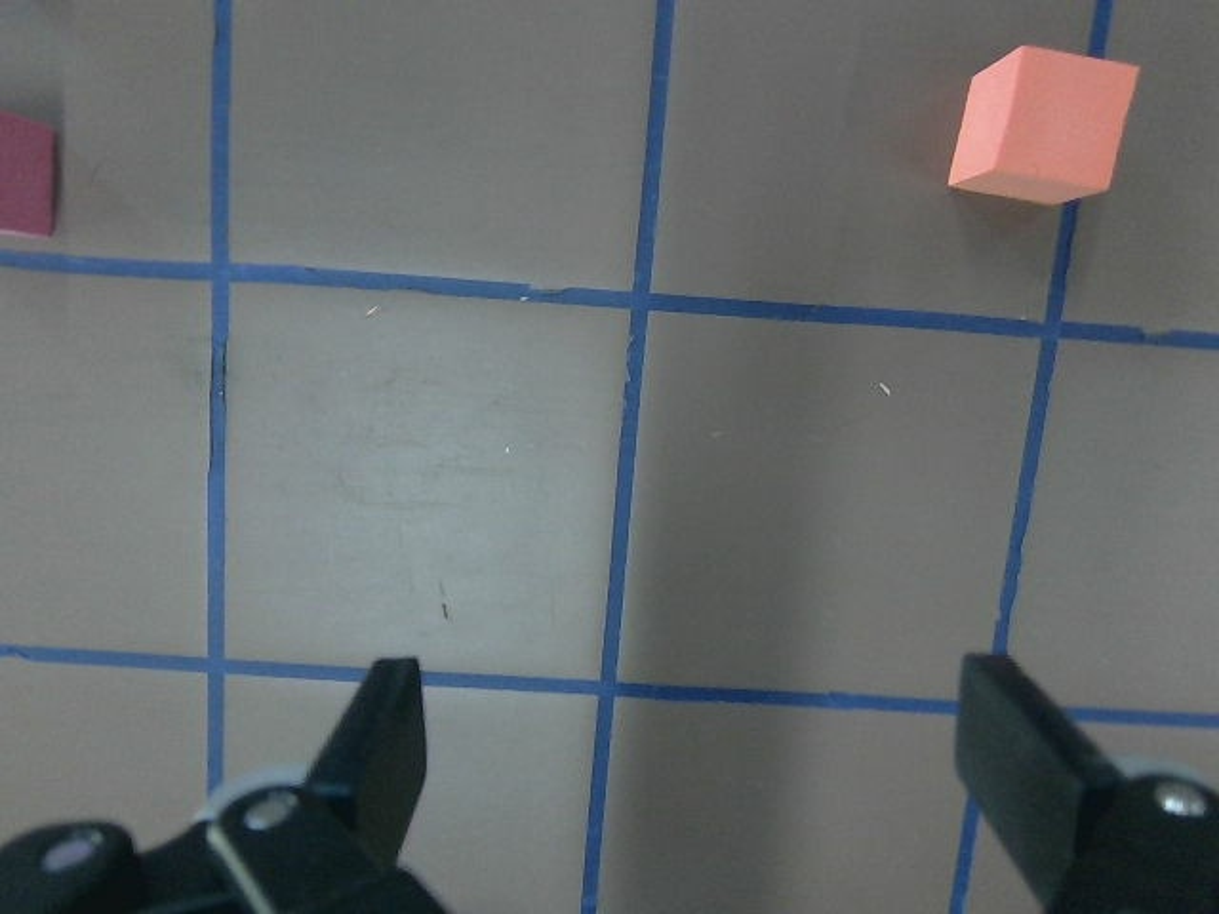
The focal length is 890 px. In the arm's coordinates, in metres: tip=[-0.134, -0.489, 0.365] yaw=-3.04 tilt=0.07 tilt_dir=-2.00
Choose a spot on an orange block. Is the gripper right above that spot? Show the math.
Orange block: at (1042, 122)
Going straight down, the gripper lands at: (638, 427)
Error right in the picture ≈ 0.202 m
Error up in the picture ≈ 0.155 m
Picture right, in the arm's axes = (cos(yaw), sin(yaw)) = (cos(-3.04), sin(-3.04)) = (-0.995, -0.101)
Picture up, in the arm's axes = (-sin(yaw), cos(yaw)) = (0.101, -0.995)
Move = error right × picture right + error up × picture up = 0.202 × (-0.995, -0.101) + 0.155 × (0.101, -0.995) = (-0.185, -0.175) m
Goal = tip + move = (-0.134, -0.489) + (-0.185, -0.175) = (-0.319, -0.664) m
Length of the move = √((-0.185)² + (-0.175)²) = 0.255 m
Lined up (within 0.02 m)? 0.255 ≥ 0.02, so no
